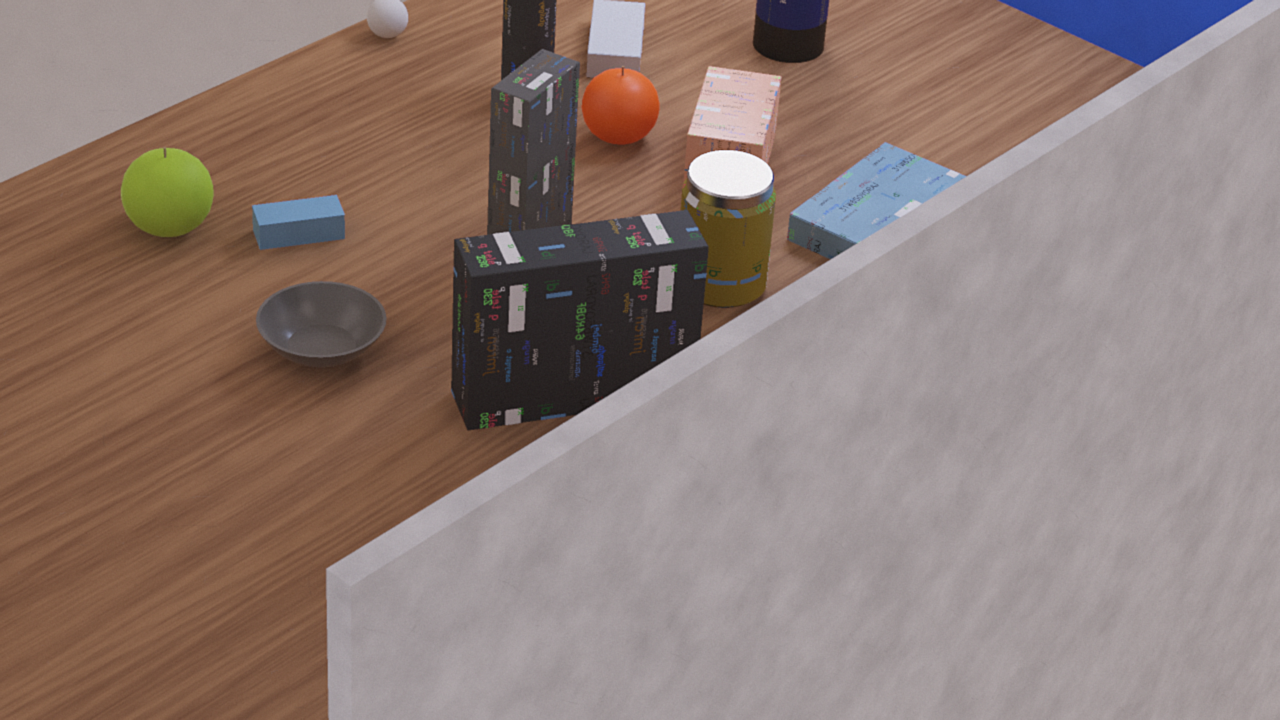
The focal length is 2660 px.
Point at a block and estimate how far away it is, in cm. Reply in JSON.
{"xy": [298, 222], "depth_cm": 245.5}
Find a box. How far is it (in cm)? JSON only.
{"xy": [570, 313], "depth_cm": 222.0}
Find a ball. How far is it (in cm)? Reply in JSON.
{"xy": [387, 18], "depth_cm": 275.4}
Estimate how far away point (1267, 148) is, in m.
2.18
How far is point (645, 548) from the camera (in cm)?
170.2
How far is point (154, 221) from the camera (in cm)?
242.7
